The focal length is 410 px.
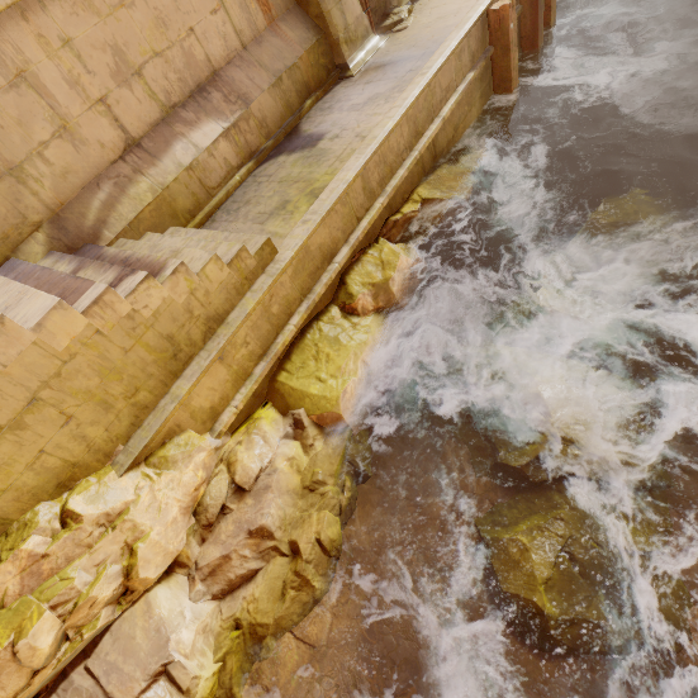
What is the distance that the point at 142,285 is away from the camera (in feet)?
13.3

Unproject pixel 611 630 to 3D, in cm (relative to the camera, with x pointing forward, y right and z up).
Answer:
(334, 225, -241)

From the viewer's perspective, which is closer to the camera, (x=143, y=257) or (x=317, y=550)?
(x=317, y=550)

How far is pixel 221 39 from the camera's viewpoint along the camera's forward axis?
22.7ft

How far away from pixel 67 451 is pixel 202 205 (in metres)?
4.46

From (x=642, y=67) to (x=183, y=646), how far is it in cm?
1317

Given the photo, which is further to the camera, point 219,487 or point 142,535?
point 219,487

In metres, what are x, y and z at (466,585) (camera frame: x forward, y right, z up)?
(3.88, 1.17, -2.35)

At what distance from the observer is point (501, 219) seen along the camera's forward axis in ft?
25.8

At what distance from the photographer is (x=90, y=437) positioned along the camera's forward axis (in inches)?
156

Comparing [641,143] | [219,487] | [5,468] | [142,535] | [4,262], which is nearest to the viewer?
[5,468]

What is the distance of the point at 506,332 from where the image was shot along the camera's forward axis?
5.76 m

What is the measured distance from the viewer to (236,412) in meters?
4.97

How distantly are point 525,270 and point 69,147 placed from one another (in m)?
6.98

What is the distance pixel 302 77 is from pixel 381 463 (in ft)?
23.7

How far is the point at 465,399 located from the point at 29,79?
22.0 ft

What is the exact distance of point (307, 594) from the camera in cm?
409

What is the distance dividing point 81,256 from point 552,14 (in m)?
11.3

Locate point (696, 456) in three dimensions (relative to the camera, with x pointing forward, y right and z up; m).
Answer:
(4.03, 3.53, -1.10)

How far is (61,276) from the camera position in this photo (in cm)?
431

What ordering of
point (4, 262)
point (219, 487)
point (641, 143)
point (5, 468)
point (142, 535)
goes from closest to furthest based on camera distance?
1. point (5, 468)
2. point (142, 535)
3. point (219, 487)
4. point (4, 262)
5. point (641, 143)

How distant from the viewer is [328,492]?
4.69 meters

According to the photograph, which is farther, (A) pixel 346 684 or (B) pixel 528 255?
(B) pixel 528 255
